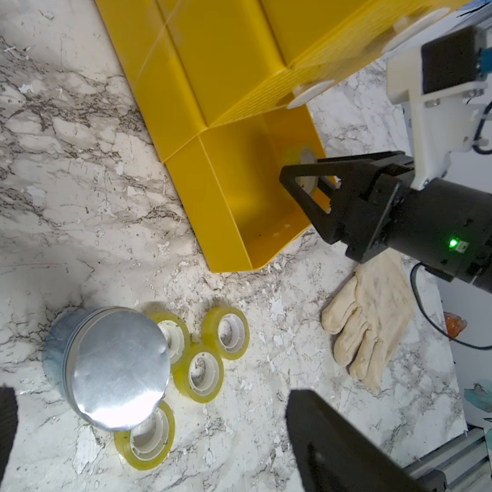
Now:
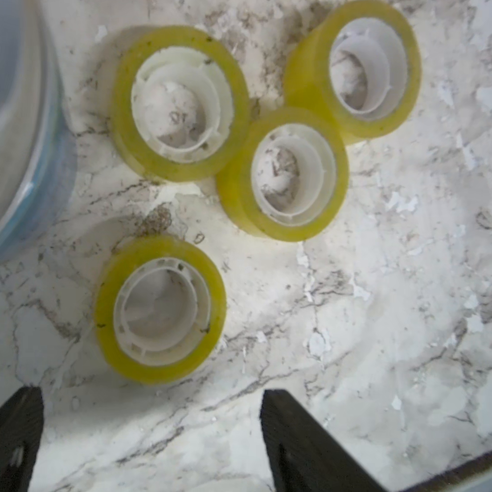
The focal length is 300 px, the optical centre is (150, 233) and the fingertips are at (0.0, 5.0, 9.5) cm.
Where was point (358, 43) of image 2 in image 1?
[229, 318]
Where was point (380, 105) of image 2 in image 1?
[236, 345]
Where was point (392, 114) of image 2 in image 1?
[240, 350]
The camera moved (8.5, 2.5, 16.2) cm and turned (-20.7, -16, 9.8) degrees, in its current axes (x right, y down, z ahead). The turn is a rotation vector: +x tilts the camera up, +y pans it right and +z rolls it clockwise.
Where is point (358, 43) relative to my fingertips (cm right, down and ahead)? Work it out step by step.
Same point in image 1: (229, 318)
Lens distortion: small, but non-square pixels can throw off triangulation
Depth ≈ 12.4 cm
Right of the camera ≈ 8.6 cm
Down from the camera ≈ -7.4 cm
From the fingertips = (right, down, depth) − fingertips = (8.6, -7.4, 12.4) − (0.0, 5.0, 9.5) = (8.6, -12.4, 2.9) cm
Between the fingers? no
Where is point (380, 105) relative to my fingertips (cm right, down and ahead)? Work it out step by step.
Same point in image 1: (236, 345)
Lens distortion: small, but non-square pixels can throw off triangulation
Depth ≈ 12.4 cm
Right of the camera ≈ 9.5 cm
Down from the camera ≈ -5.0 cm
From the fingertips = (right, down, depth) − fingertips = (9.5, -5.0, 12.4) − (0.0, 5.0, 9.5) = (9.5, -10.0, 2.9) cm
Between the fingers? no
